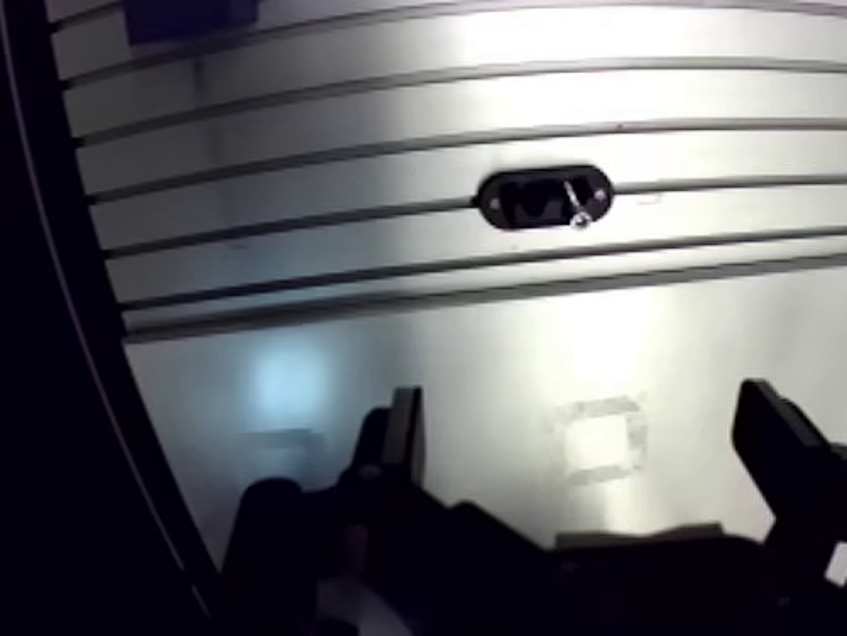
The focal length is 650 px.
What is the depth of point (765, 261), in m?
0.53
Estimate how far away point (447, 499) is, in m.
0.62
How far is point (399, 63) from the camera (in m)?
0.44
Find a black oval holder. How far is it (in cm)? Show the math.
Position in the image: (545, 198)
Edges: (472, 201), (614, 194)
Apparent size = √((614 - 472)² + (201 - 194)²) = 142 px
Actual size ≈ 10.9 cm
Distance = focal length × actual size / apparent size = 650 × 10.9 / 142 = 49.9 cm
